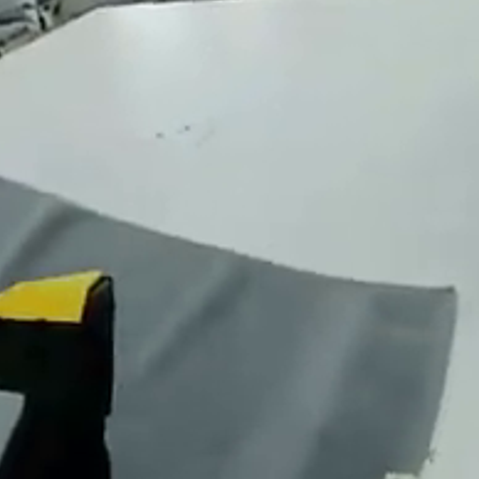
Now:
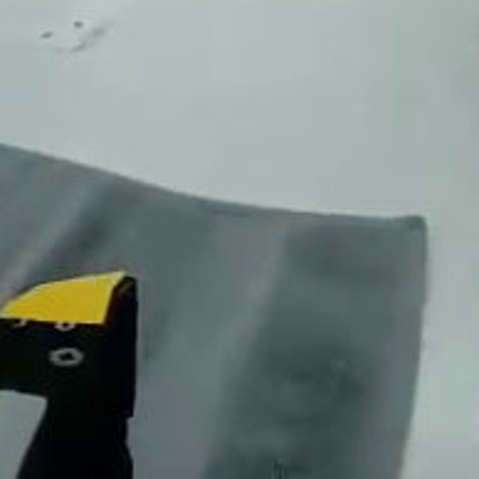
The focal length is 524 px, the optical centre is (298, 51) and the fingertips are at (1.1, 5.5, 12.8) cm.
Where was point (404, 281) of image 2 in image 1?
[437, 333]
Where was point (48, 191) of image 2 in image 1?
[183, 263]
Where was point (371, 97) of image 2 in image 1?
[422, 203]
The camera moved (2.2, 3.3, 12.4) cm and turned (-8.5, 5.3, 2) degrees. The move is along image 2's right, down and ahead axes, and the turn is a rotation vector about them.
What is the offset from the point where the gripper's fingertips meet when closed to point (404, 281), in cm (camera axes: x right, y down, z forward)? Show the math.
Same point in image 1: (437, 333)
Lens distortion: too large to triangulate
Depth ≈ 19.3 cm
Right of the camera ≈ 4.2 cm
Down from the camera ≈ 9.3 cm
Offset = (right, down, depth) - fingertips = (4.2, 9.3, 19.3) - (1.1, 5.5, 12.8) = (3.1, 3.8, 6.5) cm
Would closing now pinch that exact spot? no
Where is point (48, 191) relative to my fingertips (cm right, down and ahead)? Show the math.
Same point in image 1: (183, 263)
Lens distortion: too large to triangulate
Depth ≈ 27.3 cm
Right of the camera ≈ -14.7 cm
Down from the camera ≈ 8.2 cm
Offset = (right, down, depth) - fingertips = (-14.7, 8.2, 27.3) - (1.1, 5.5, 12.8) = (-15.8, 2.7, 14.5) cm
Would closing now pinch that exact spot? no
